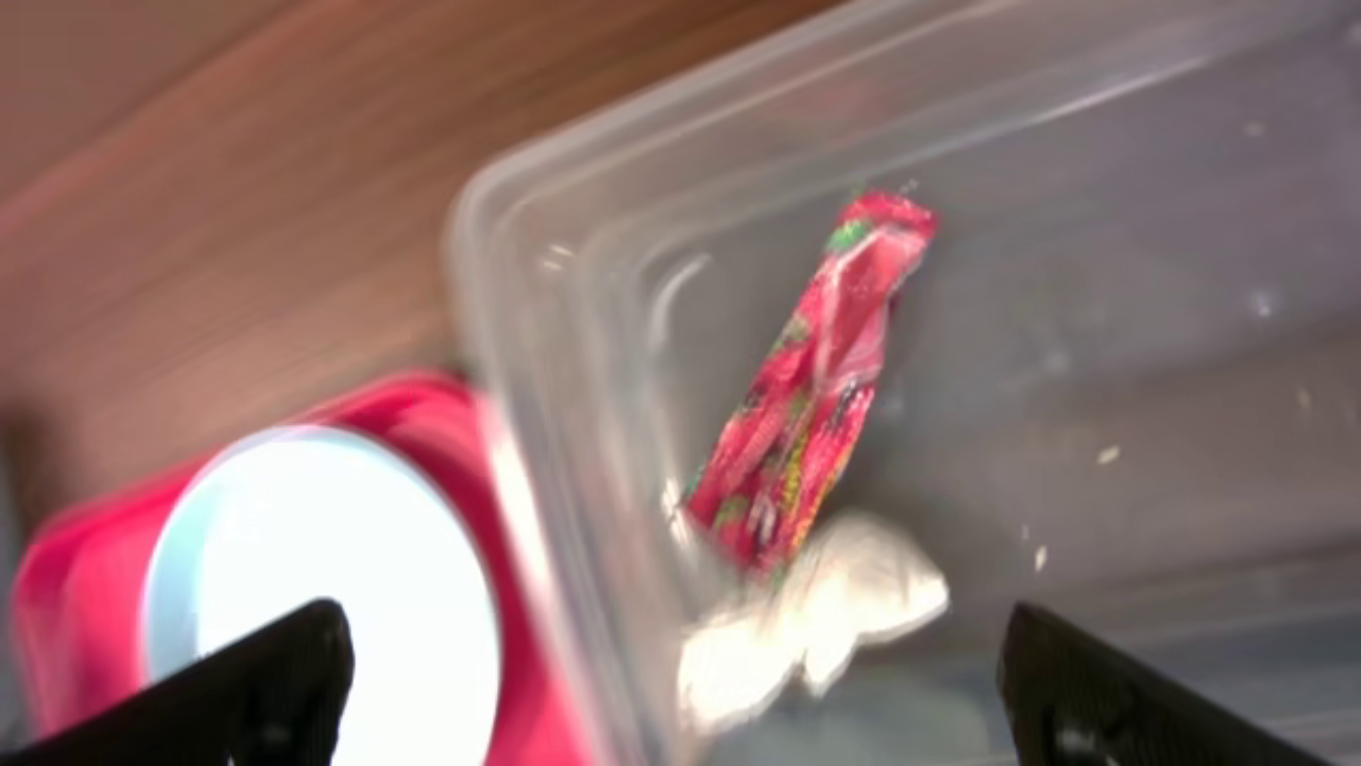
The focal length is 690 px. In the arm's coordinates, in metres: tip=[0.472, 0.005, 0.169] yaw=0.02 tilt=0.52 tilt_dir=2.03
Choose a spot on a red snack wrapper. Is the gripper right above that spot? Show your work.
Red snack wrapper: pixel (768, 477)
Going straight down, the gripper lands at: (772, 502)
Offset right in the image ≈ -0.002 m
Offset up in the image ≈ 0.007 m
Image right, in the arm's axes = (cos(yaw), sin(yaw)) = (cos(0.02), sin(0.02)) = (1.000, 0.020)
Image up, in the arm's axes = (-sin(yaw), cos(yaw)) = (-0.020, 1.000)
Move = offset right * image right + offset up * image up = -0.002 * (1.000, 0.020) + 0.007 * (-0.020, 1.000) = (-0.002, 0.007) m
Target = tip + move = (0.472, 0.005) + (-0.002, 0.007) = (0.470, 0.012) m
Length of the move = sqrt((-0.002)^2 + 0.007^2) = 0.007 m
Lined up (within 0.02 m)? 0.007 < 0.02, so yes
